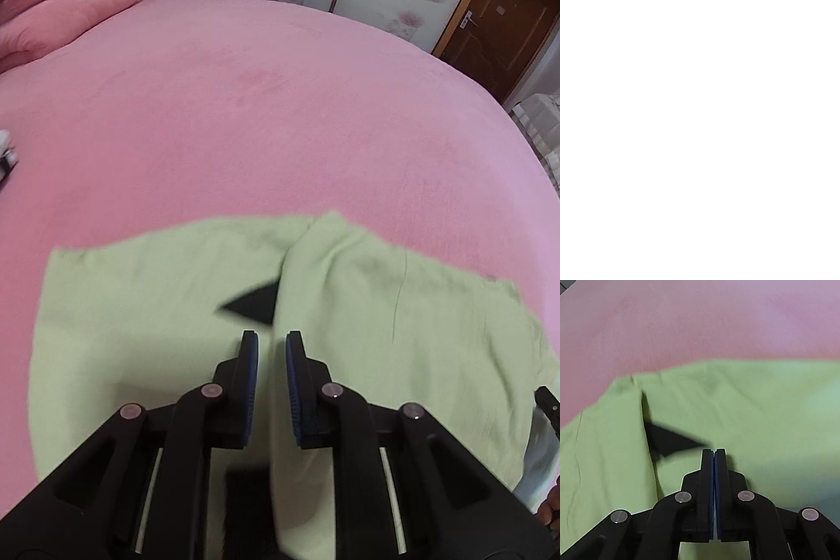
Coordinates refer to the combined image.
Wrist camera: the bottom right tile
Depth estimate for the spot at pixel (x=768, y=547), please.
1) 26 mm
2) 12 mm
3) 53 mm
3) 53 mm
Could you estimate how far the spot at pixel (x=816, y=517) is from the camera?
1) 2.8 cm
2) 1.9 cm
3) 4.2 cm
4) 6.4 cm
4) 6.4 cm
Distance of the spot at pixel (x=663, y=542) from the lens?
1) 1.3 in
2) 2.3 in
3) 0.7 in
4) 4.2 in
2) 2.3 in
